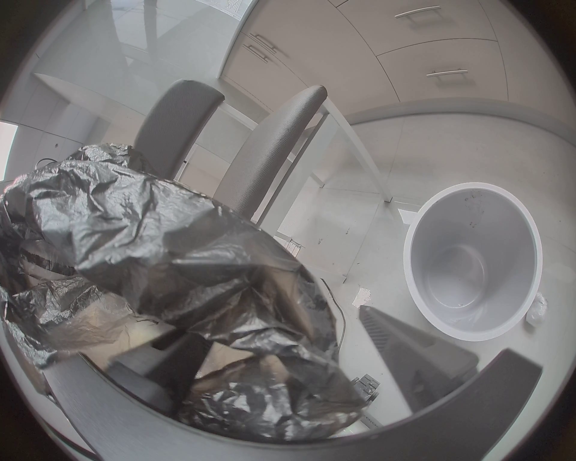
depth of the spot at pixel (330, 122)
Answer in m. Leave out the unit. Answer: 0.278
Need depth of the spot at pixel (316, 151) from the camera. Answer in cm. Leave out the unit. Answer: 28.7
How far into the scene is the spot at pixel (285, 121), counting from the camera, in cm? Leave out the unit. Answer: 23.8
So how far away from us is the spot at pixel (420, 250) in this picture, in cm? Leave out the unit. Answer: 24.3
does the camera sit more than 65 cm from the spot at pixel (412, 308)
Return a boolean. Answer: false
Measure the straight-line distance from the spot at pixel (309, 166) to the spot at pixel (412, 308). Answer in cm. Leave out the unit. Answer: 45.1
